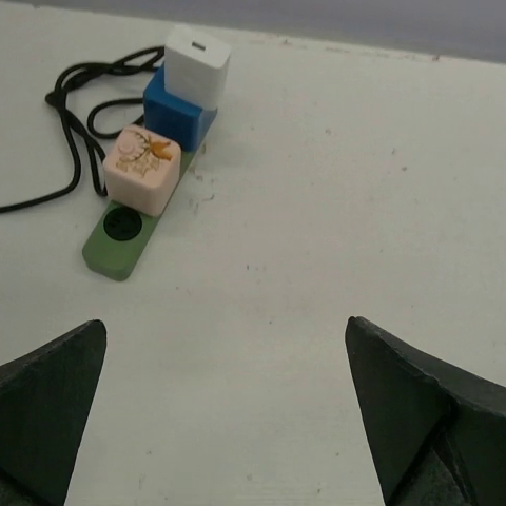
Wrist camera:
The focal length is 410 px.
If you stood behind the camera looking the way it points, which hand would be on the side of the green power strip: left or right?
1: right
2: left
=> 2
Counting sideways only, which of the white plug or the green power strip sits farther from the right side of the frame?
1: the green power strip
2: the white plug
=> 1
